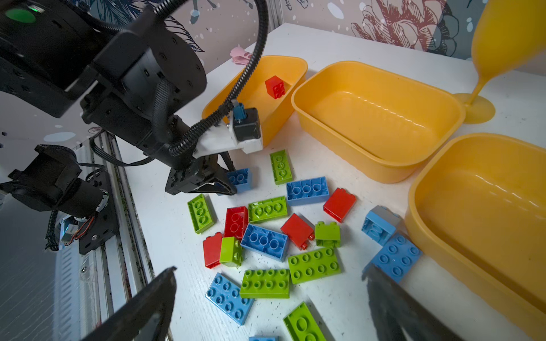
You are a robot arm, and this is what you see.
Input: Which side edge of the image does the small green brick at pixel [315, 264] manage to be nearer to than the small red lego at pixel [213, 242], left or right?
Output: right
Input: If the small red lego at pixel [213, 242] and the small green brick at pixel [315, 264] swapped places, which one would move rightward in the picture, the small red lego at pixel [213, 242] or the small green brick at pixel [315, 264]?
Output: the small red lego
